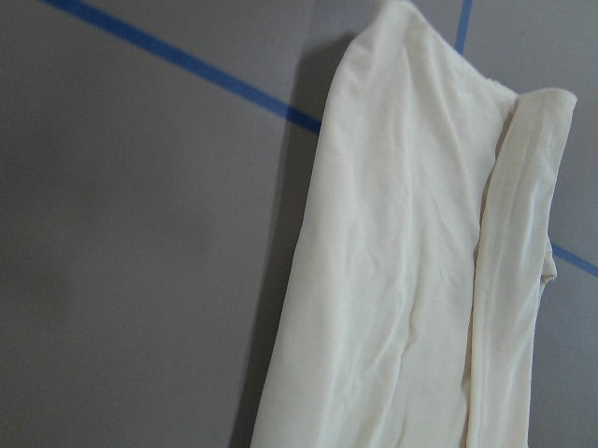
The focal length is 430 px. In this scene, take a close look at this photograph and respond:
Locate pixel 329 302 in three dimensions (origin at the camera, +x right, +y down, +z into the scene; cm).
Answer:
(1.8, 4.7, 26.7)

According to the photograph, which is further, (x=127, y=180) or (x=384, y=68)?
(x=384, y=68)

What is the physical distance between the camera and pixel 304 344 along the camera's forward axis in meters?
0.26

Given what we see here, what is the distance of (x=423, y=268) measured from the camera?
316 millimetres

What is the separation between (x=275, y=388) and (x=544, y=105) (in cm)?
35.3

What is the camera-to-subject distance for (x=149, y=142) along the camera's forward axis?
24.2 cm

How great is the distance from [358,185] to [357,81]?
0.234 feet

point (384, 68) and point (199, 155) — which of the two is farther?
point (384, 68)

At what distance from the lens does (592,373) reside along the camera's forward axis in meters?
0.43

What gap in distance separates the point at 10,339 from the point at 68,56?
14.5 cm

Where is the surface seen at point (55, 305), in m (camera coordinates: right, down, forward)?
(-0.121, 0.039, 0.214)

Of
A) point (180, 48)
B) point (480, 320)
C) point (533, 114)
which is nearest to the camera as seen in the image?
point (180, 48)

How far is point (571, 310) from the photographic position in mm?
415

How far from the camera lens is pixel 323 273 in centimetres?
26.7

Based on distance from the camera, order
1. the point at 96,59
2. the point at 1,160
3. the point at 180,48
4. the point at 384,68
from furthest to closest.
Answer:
1. the point at 384,68
2. the point at 180,48
3. the point at 96,59
4. the point at 1,160

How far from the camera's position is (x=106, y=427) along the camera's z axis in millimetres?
221

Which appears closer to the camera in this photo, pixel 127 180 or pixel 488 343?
pixel 127 180

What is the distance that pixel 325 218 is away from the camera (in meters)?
0.27

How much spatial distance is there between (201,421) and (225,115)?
179mm

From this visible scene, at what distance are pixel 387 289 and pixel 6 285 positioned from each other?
21.7cm

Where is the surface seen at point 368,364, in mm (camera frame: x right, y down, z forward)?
(45, 90, 283)

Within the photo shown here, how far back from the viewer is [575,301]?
41.8cm
